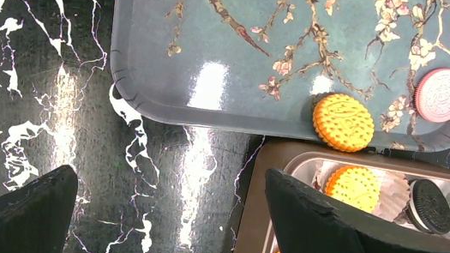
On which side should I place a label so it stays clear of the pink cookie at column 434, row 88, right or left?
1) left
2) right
1
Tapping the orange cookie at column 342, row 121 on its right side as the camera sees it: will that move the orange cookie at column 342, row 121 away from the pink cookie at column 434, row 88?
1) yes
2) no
1
